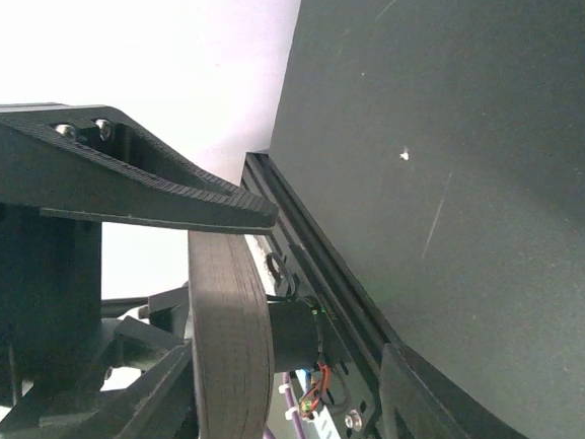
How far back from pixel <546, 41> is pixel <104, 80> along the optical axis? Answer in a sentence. Compared with pixel <546, 41>, pixel <104, 80> is farther from the lens by 28.8cm.
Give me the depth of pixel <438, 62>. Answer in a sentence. From where the picture was taken, pixel <438, 62> is about 24.9cm away.
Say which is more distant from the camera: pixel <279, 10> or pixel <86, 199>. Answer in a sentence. Between pixel <279, 10> and pixel <86, 199>, the object deeper in the scene is pixel <279, 10>.
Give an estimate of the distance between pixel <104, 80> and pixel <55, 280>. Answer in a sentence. The straight-line distance between pixel <104, 80> and pixel <55, 280> is 41.7cm.
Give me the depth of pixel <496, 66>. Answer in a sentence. Looking through the camera, pixel <496, 66> is about 21.2cm away.
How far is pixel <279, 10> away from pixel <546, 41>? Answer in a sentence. The direct distance between pixel <279, 10> and pixel <546, 41> works out to 38.6cm.
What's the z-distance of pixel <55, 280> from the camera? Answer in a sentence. Pixel <55, 280> sits 13.4cm from the camera.
